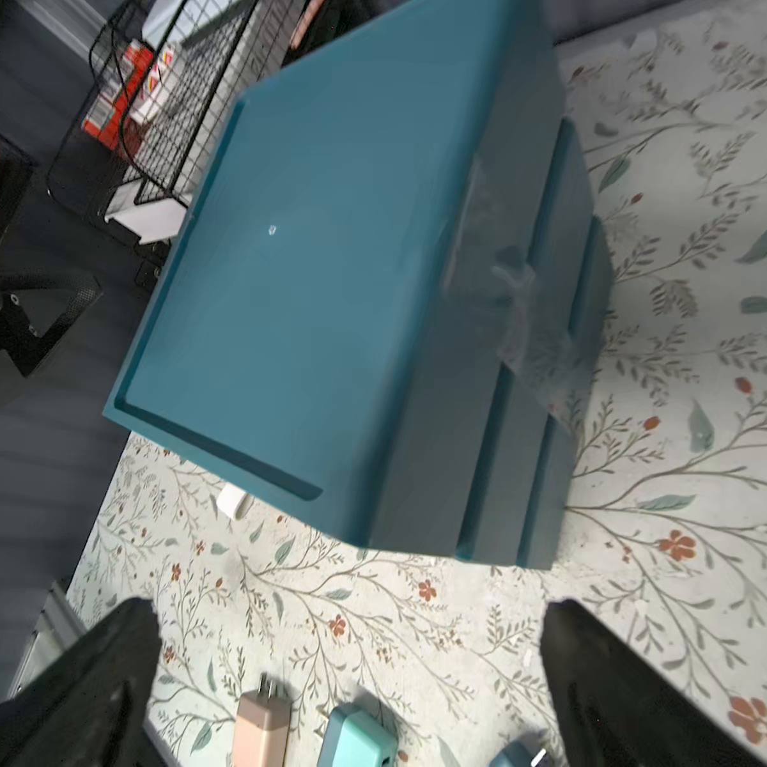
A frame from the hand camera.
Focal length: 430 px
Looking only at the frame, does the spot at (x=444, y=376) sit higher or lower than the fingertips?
In the frame, the spot at (x=444, y=376) appears higher than the fingertips.

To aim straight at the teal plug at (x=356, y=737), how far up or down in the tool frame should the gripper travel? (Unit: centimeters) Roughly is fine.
The up/down offset of the teal plug at (x=356, y=737) from the tool axis, in the tool frame, is 25 centimeters down.

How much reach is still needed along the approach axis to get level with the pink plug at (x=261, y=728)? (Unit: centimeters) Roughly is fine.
The approach depth from the fingertips to the pink plug at (x=261, y=728) is about 12 centimeters.

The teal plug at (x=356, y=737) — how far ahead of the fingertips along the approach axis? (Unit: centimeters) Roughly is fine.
The remaining forward travel before the fingers are even with the teal plug at (x=356, y=737) is 10 centimeters.

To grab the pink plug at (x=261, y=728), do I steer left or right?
To reach the pink plug at (x=261, y=728), the hand has to go left.

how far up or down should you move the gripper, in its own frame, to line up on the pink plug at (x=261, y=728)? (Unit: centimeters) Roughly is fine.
Seen from the wrist camera, the pink plug at (x=261, y=728) sits off the gripper axis vertically, at 29 centimeters down.

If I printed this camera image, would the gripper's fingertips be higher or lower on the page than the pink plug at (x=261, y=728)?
In the camera image, the gripper's fingertips appear higher than the pink plug at (x=261, y=728).

